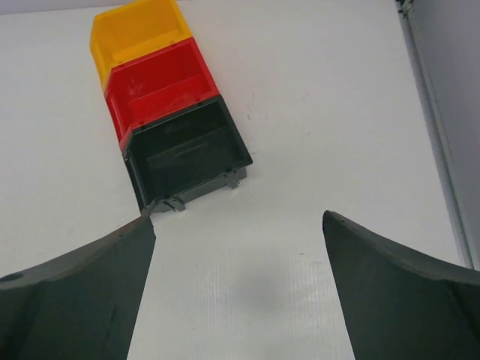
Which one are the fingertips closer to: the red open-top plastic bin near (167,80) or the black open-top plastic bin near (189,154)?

The black open-top plastic bin

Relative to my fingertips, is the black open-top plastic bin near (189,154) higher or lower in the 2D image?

Higher

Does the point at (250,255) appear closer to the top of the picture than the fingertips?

No

